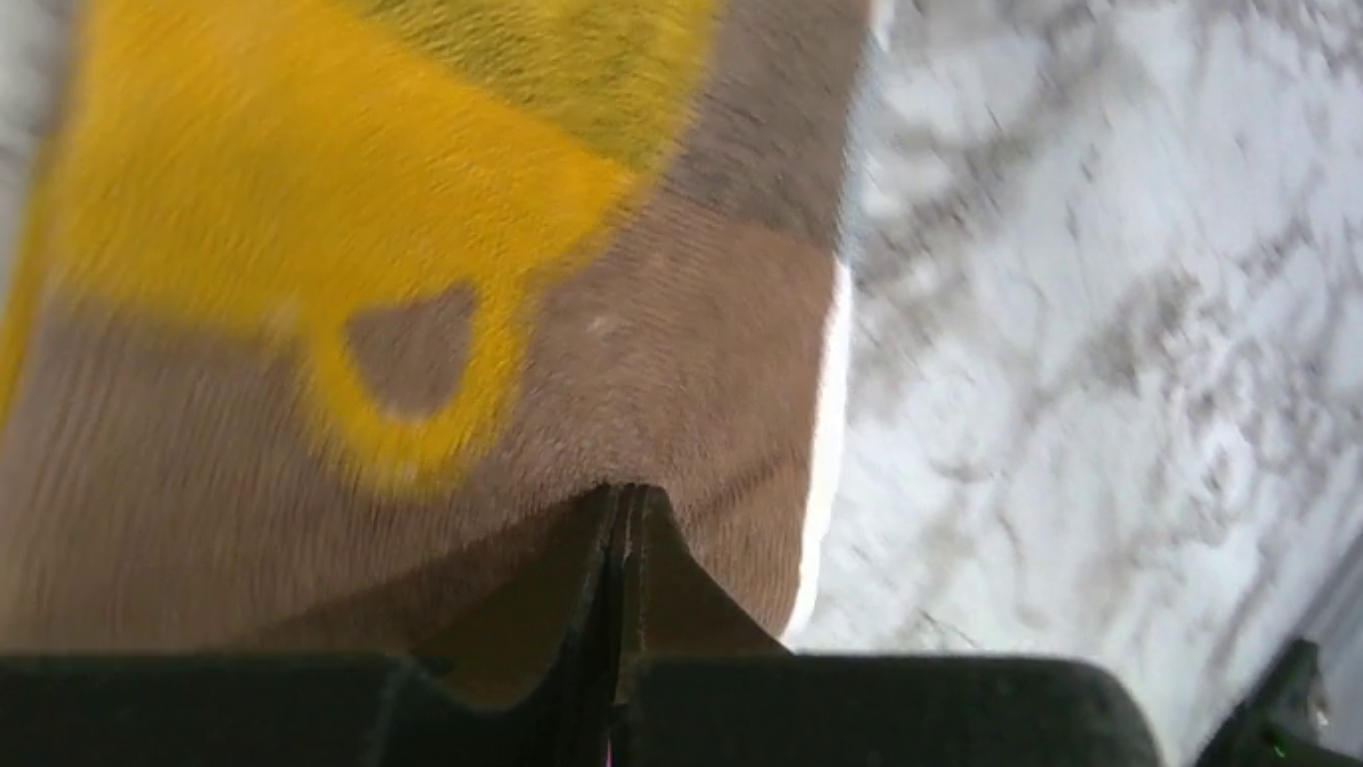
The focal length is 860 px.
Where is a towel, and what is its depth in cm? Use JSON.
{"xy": [430, 285], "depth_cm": 11.8}
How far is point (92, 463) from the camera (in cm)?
9.8
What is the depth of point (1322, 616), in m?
0.49
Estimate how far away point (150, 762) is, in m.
0.03
